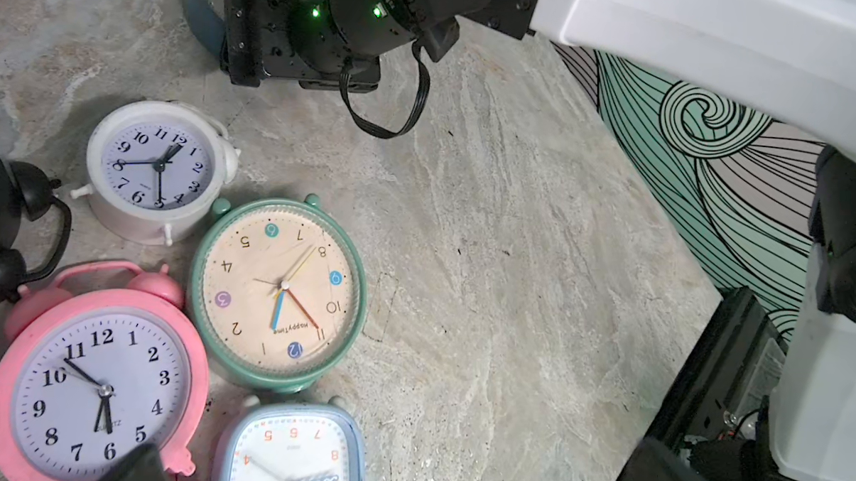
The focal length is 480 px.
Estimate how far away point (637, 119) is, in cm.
71.4
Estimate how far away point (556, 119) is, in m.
0.62
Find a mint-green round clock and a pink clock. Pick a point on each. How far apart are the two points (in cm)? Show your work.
Mint-green round clock: pixel (275, 286), depth ≈ 33.8 cm
Pink clock: pixel (101, 378), depth ≈ 27.3 cm
Difference in the image plane ≈ 9.1 cm
Depth difference = 33.8 − 27.3 = 6.5 cm
Straight-line distance = √(difference in the image plane² + depth difference²) = √(9.1² + 6.5²) = 11.2 cm
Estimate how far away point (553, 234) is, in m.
0.53
